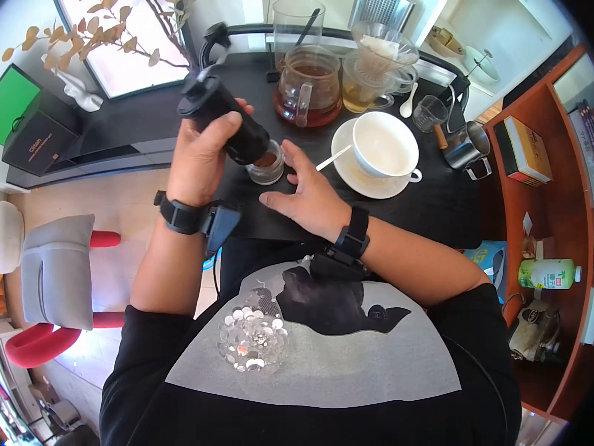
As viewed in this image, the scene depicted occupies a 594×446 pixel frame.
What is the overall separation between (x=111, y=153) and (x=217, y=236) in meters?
0.966

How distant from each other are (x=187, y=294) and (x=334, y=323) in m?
0.196

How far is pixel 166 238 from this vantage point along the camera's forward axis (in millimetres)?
233

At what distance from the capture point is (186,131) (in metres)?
0.209

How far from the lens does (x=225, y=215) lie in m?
0.243

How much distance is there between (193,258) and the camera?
266 millimetres

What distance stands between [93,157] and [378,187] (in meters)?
1.231

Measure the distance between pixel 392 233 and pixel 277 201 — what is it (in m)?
0.146

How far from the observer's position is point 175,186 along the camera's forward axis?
0.690ft

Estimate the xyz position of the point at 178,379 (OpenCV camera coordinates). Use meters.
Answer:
(-0.090, 0.123, 0.130)

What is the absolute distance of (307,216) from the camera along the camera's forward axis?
0.264 meters

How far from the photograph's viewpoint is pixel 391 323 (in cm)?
18.0

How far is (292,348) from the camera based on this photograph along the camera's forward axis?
17.6 cm

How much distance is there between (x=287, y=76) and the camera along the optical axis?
0.286 meters

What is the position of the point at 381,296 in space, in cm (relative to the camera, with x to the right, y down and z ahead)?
(8.6, 7.3, 21.3)

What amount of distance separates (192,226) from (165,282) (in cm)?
8.3

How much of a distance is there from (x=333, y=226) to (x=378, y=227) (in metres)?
0.055

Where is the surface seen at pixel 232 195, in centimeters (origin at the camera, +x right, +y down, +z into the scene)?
(-11.7, -5.0, 40.3)
